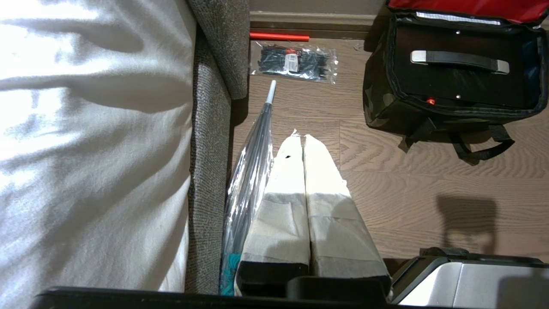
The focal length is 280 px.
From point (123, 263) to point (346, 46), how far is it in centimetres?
74.9

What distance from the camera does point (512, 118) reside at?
57.2 centimetres

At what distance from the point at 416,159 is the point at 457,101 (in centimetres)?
17.4

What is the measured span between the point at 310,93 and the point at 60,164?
653mm

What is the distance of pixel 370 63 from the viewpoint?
0.703 m

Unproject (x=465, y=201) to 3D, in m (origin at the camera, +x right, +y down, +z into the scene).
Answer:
(0.473, 0.105, 0.670)

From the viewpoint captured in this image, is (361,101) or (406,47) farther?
(361,101)

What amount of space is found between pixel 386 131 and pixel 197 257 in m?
0.555

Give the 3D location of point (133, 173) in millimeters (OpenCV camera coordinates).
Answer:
(-110, 11, 218)

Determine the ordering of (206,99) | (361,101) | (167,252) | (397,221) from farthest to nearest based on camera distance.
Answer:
(361,101) > (397,221) > (206,99) > (167,252)

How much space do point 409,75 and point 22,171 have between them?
0.635m

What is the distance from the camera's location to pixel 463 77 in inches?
22.81

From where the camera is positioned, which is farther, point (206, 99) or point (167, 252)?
point (206, 99)

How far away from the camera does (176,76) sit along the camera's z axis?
29.4cm

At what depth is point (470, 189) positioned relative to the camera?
67.5 cm

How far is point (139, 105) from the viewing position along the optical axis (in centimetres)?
22.9

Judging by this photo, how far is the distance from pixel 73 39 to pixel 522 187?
91.0 cm

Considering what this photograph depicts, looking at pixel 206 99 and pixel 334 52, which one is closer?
pixel 206 99

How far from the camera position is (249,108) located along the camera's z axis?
28.95 inches

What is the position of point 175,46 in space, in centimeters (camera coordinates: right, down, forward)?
(-10.6, -12.4, 30.3)

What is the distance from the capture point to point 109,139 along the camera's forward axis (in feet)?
0.620

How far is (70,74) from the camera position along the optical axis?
159 millimetres

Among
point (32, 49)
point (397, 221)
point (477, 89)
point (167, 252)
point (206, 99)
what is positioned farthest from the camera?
point (397, 221)
